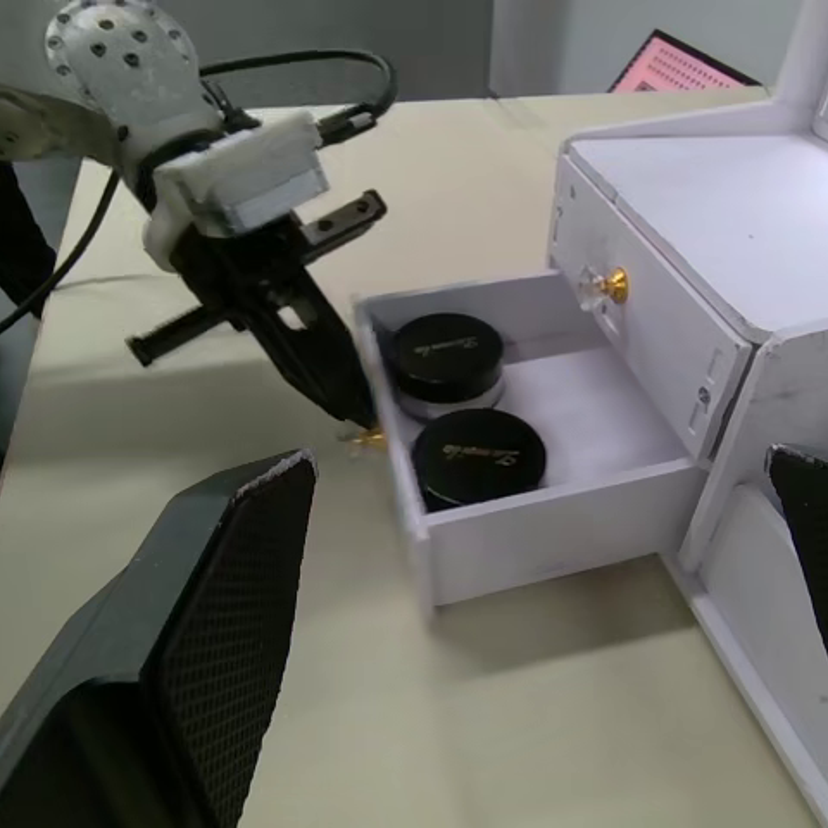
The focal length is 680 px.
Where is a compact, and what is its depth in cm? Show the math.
Pixel: (445, 354)
Edge pixels: (393, 375), (503, 352)
Size in pixels = sqrt((503 - 393)^2 + (375 - 352)^2) = 112 px
Physical size ≈ 5.1 cm
Depth = focal length * physical size / size in pixels = 680 * 5.1 / 112 = 31.0 cm
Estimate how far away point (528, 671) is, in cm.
23.9
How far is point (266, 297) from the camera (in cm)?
27.8
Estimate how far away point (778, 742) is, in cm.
21.6
